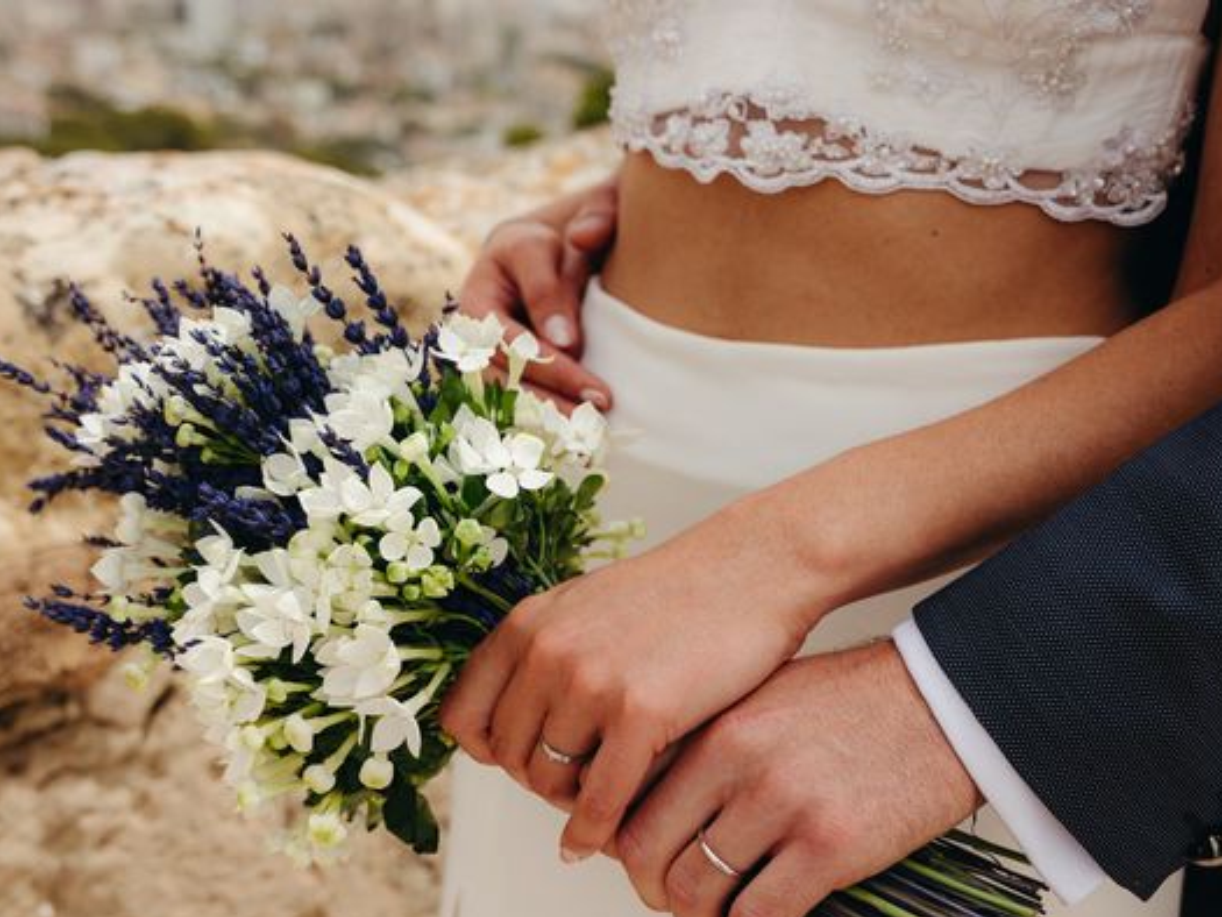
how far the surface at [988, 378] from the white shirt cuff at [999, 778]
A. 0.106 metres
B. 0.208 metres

B.

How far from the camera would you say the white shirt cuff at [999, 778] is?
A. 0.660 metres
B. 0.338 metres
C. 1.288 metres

A.

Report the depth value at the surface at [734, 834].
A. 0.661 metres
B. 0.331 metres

A.

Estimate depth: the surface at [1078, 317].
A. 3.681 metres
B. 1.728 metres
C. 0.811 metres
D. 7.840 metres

C.

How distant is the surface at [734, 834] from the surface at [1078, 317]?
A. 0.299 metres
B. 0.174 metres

A.

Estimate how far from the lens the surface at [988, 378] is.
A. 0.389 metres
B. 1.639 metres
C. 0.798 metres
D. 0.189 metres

C.

